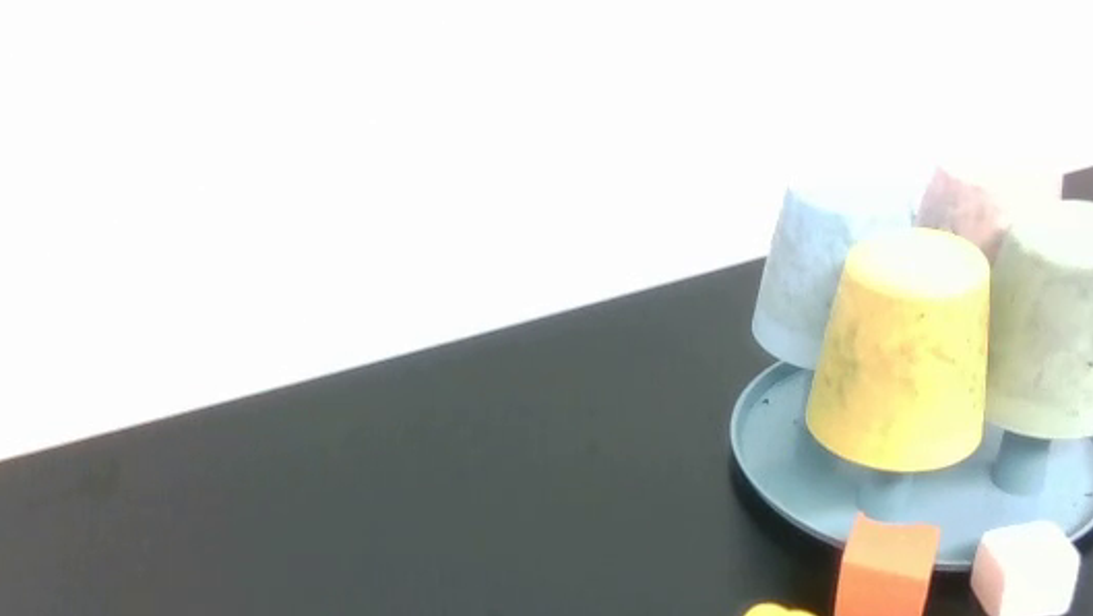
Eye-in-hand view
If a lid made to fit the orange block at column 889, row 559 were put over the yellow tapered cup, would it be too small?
Yes.

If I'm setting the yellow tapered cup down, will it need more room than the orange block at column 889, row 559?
Yes.

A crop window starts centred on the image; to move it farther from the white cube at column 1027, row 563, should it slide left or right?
Left.

